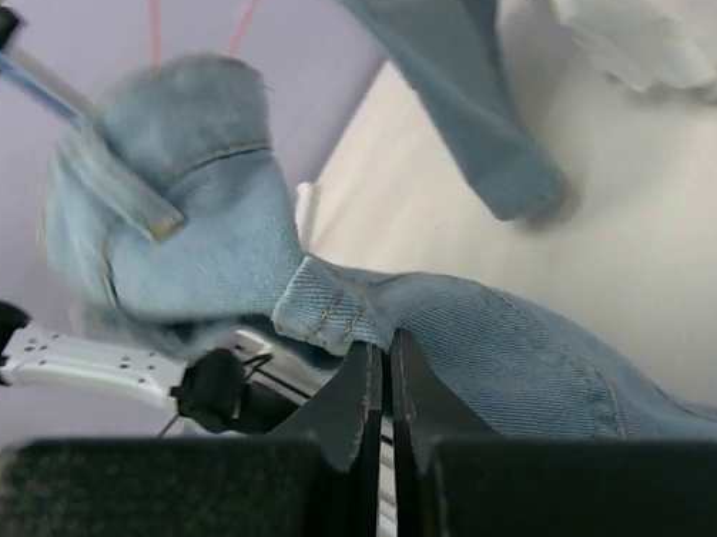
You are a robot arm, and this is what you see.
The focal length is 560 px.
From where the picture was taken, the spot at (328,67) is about 111.3 cm away.
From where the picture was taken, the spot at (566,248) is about 54.8 cm away.
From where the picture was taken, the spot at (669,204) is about 48.7 cm away.
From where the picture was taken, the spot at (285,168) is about 108.2 cm away.
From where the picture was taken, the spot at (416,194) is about 80.0 cm away.
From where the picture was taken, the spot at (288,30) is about 105.4 cm away.
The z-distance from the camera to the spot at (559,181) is 55.0 cm.
